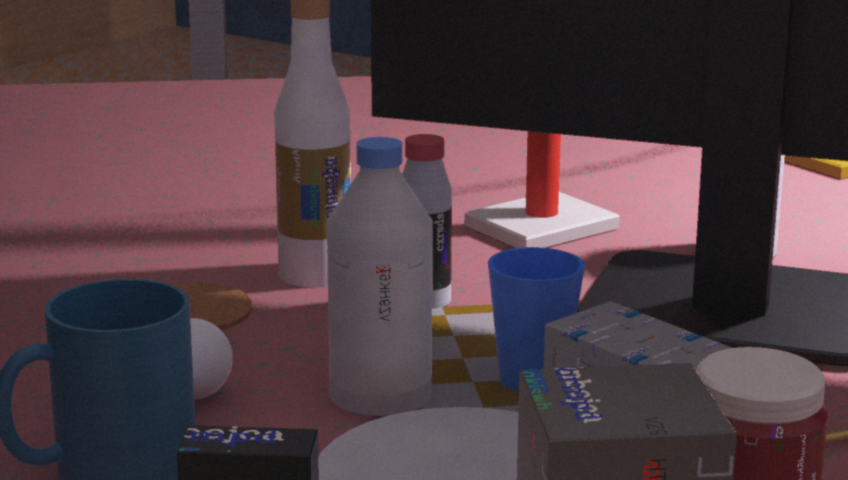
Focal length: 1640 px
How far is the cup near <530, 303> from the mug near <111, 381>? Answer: ~11.6 inches
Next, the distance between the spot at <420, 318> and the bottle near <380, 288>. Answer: It comes to 1.5 inches.
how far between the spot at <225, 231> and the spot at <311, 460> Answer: Best guess: 25.0 inches.
